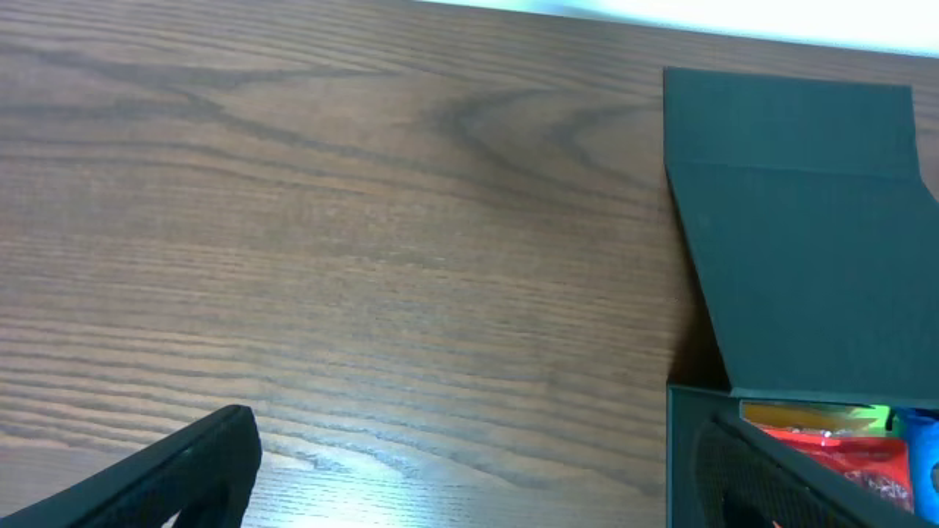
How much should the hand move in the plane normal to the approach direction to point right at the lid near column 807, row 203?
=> 24.2 centimeters right, 3.8 centimeters down
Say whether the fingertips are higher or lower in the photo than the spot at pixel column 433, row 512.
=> higher
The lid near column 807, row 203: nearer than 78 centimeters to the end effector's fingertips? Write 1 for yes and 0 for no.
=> 1
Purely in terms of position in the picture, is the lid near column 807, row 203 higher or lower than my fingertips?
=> higher
